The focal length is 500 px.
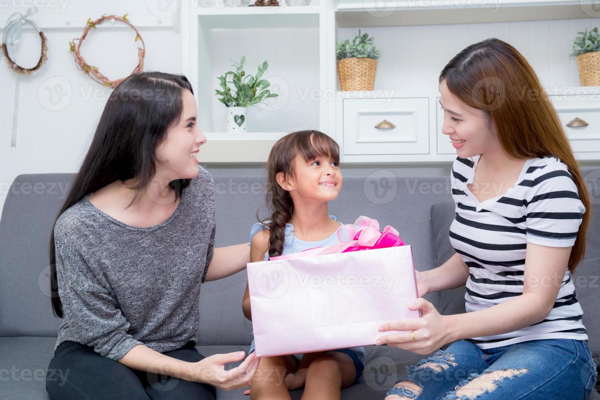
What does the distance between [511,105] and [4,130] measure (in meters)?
2.41

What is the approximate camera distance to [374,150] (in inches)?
79.1

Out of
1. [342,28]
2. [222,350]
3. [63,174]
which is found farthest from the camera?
[342,28]

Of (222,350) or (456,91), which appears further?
(222,350)

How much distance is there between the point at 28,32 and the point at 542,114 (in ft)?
7.79

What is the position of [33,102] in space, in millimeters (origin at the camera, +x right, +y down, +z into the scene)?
(-1317, -481, 2484)

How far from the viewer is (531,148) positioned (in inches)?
44.2

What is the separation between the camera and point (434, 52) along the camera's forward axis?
231 centimetres

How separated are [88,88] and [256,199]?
1.24 m

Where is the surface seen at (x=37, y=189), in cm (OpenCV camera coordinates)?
(-94, -4, 181)

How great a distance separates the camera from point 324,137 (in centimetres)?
141

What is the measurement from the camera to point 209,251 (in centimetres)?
141

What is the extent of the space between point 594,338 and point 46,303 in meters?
1.67

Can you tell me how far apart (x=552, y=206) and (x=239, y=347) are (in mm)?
995

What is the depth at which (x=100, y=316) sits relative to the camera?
45.1 inches

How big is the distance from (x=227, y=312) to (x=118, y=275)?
1.73 feet

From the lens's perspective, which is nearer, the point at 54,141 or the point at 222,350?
the point at 222,350

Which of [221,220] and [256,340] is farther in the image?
[221,220]

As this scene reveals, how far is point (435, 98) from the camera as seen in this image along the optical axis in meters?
2.00

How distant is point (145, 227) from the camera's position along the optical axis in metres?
1.23

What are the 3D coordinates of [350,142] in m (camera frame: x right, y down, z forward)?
(0.20, -0.23, 2.00)

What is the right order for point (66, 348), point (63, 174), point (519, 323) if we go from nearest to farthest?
1. point (519, 323)
2. point (66, 348)
3. point (63, 174)

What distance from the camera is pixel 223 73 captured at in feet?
7.78
